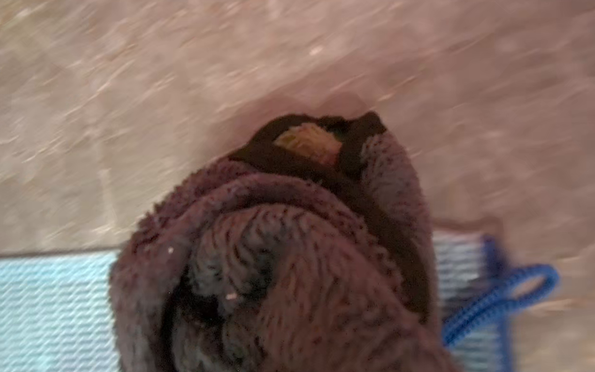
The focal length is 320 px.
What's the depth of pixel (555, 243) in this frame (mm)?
Around 105 millimeters.
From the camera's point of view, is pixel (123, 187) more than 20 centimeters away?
No.
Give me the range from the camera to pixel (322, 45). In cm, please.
It's roughly 12.3 centimeters from the lens.
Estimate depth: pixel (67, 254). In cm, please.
Approximately 13.1 centimeters.
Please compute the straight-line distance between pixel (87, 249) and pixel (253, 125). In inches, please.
I'd say 3.1 inches.
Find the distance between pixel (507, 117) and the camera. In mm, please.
Somewhere near 111 millimeters.
